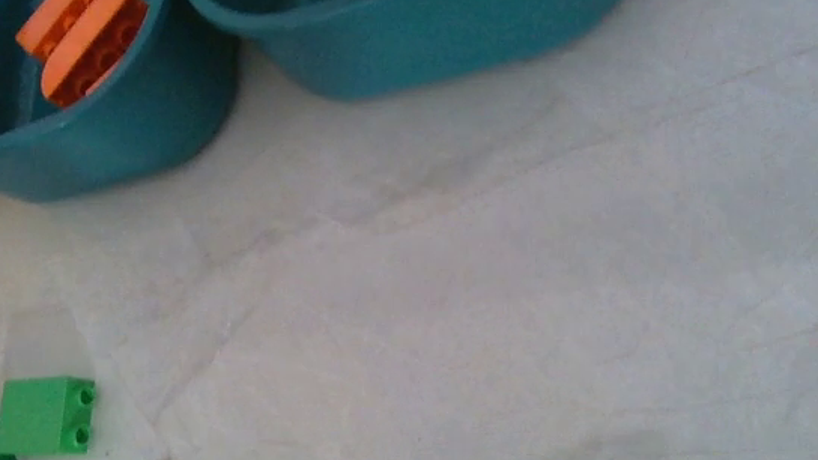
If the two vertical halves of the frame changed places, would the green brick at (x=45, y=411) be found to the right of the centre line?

yes

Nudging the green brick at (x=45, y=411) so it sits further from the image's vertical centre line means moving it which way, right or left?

left

